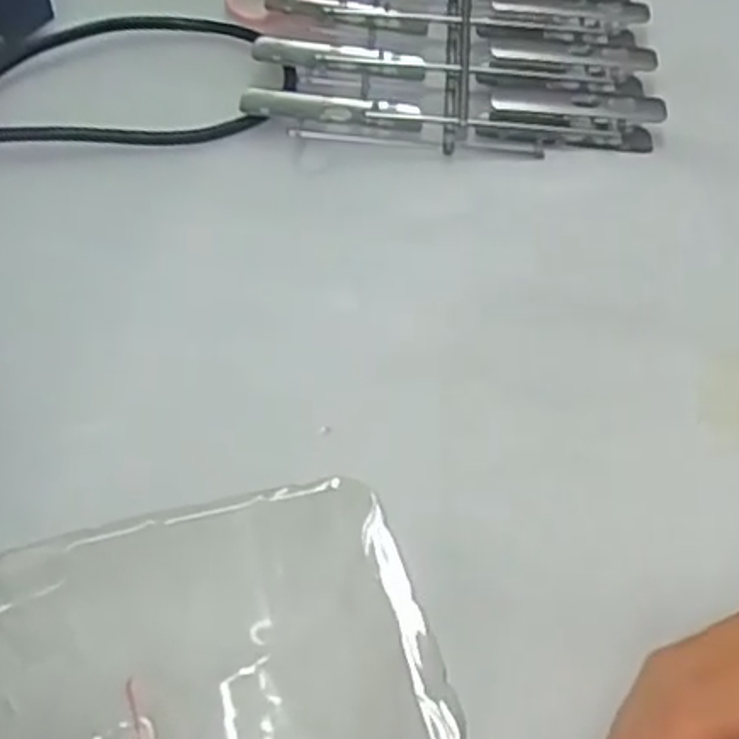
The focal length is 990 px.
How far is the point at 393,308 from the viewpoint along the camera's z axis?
0.372 metres

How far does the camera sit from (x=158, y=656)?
0.923 feet

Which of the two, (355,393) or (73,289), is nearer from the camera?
(355,393)

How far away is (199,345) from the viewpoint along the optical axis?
1.191ft

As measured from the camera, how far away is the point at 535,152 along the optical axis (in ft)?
1.371

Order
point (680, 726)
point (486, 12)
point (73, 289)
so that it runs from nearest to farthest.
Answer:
1. point (680, 726)
2. point (73, 289)
3. point (486, 12)

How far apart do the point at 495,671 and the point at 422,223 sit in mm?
182

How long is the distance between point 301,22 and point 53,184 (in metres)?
0.139

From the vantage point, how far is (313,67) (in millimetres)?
445

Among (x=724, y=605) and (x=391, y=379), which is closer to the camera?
(x=724, y=605)

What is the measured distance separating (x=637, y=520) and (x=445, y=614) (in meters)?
0.071

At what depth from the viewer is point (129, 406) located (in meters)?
0.346

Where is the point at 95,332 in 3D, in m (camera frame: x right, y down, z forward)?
(-0.098, -0.014, 0.369)

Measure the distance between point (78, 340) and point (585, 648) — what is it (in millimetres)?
206

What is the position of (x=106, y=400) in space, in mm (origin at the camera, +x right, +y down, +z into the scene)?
(-89, 10, 348)

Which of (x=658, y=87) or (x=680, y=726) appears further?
(x=658, y=87)

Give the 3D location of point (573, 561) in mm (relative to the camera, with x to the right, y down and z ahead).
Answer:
(65, 60, 309)

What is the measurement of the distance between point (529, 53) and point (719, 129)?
0.312ft

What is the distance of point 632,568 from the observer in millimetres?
308

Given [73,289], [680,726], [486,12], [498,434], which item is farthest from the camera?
[486,12]

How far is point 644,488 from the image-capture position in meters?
0.324

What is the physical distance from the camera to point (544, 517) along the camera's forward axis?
1.044 ft

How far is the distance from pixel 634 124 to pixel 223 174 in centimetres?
17.8
